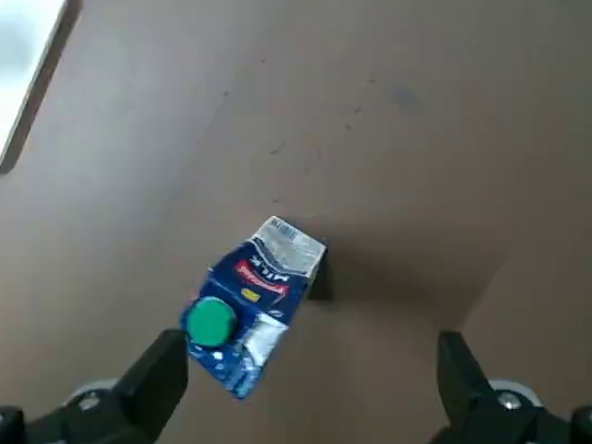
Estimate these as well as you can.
the toppled milk carton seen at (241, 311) left/right of gripper: left
tool tip to the toppled milk carton along axis (millimetres): 137
